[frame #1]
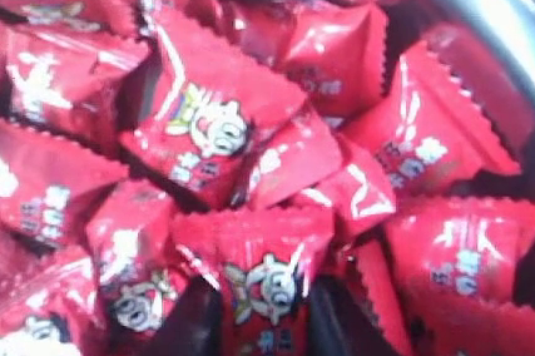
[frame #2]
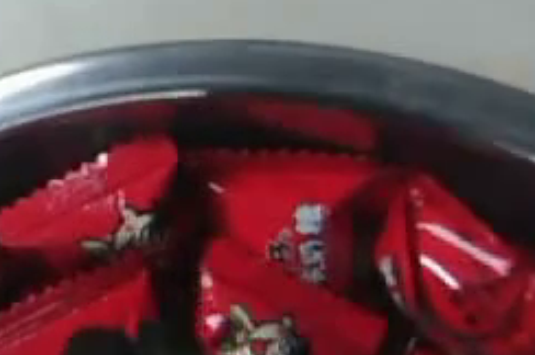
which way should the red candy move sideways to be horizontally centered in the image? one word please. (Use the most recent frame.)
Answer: right
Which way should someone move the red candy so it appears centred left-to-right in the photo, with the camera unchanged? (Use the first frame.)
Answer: left
